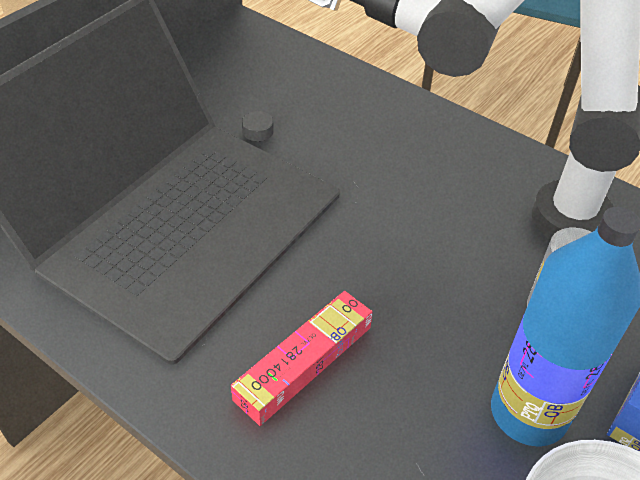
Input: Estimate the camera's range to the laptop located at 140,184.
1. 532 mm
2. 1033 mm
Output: 2. 1033 mm
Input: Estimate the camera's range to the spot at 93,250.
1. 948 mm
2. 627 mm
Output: 1. 948 mm
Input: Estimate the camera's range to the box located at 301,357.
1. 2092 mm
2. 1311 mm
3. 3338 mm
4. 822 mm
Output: 4. 822 mm
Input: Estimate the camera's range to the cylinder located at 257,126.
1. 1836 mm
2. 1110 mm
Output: 2. 1110 mm
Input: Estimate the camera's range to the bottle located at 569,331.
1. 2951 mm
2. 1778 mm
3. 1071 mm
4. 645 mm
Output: 4. 645 mm
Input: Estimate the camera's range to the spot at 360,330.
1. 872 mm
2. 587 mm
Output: 1. 872 mm
